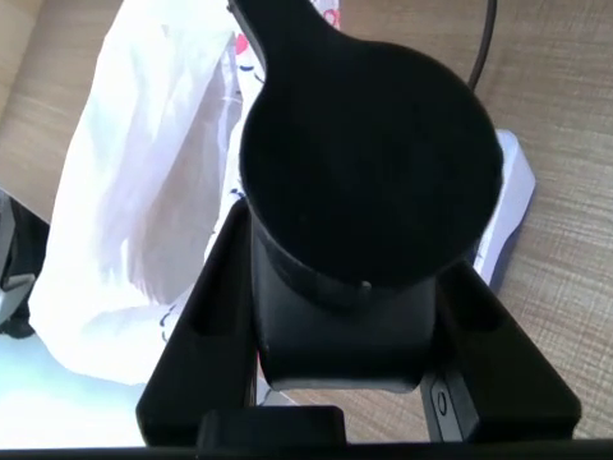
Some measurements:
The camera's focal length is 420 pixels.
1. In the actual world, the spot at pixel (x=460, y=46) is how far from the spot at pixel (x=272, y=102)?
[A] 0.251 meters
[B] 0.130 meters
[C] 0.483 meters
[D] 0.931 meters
[A]
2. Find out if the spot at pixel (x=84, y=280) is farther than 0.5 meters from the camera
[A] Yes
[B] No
[B]
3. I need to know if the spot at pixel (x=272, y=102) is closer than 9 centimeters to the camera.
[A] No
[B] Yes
[B]
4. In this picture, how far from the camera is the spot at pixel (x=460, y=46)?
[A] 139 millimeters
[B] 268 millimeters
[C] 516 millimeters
[B]
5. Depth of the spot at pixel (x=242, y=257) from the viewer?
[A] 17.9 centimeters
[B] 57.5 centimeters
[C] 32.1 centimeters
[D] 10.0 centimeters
[D]
